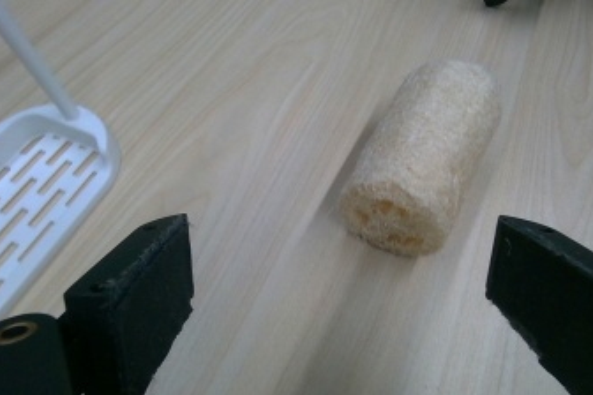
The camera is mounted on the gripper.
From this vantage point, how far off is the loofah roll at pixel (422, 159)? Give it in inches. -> 5.7
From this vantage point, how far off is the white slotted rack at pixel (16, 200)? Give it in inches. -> 7.4
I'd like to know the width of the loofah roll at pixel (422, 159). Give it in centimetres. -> 4.3
